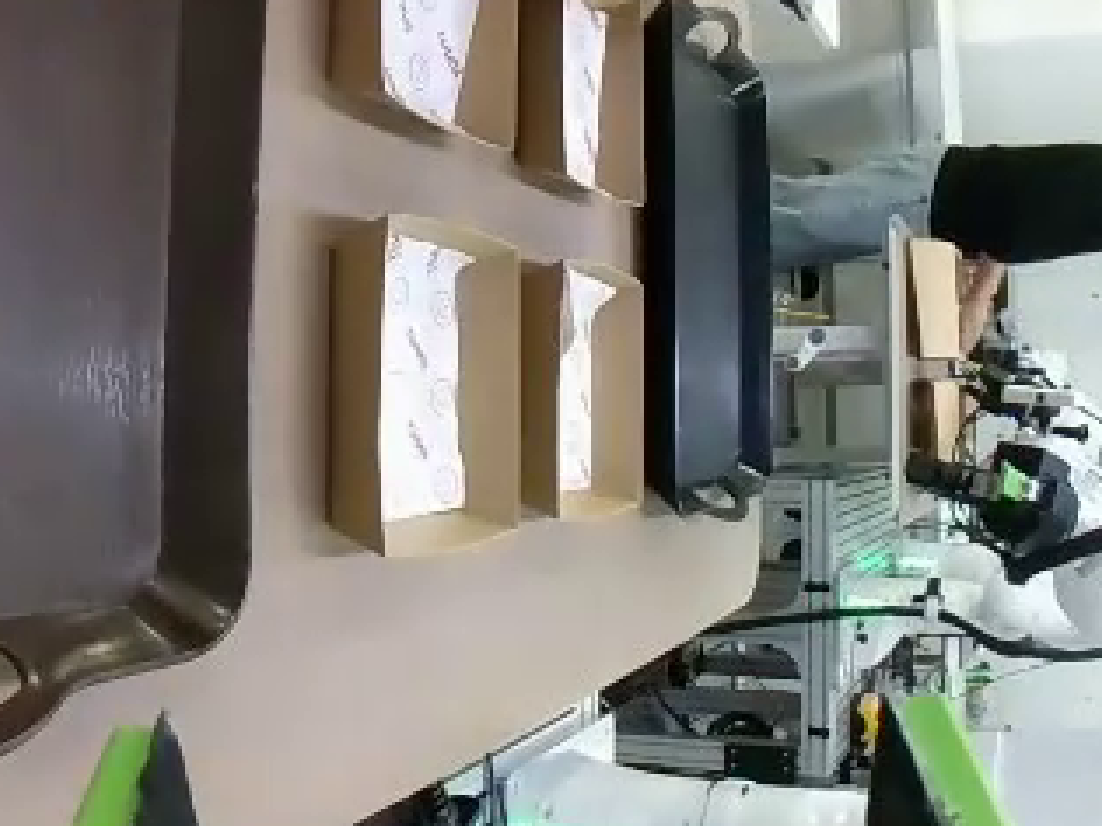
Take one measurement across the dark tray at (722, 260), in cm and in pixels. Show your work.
True size ≈ 40.2 cm
Opposite edges: (708, 12), (708, 512)
Size in pixels = 512 - 12 = 500 px
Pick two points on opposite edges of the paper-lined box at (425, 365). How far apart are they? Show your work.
True size ≈ 15.4 cm
Opposite edges: (425, 218), (425, 551)
Size in pixels = 551 - 218 = 333 px
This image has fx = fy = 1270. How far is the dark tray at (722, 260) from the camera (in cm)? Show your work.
Depth = focal length × true size / size in pixels = 1270 × 40.2 / 500 = 102.1 cm
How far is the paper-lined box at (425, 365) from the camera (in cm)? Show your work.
Depth = focal length × true size / size in pixels = 1270 × 15.4 / 333 = 58.7 cm
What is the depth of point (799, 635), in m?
2.402
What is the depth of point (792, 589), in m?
2.399
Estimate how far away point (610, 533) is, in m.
0.820
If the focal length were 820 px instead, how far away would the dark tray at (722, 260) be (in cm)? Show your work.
Depth = focal length × true size / size in pixels = 820 × 40.2 / 500 = 65.9 cm
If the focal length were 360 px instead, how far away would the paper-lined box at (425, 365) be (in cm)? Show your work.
Depth = focal length × true size / size in pixels = 360 × 15.4 / 333 = 16.6 cm
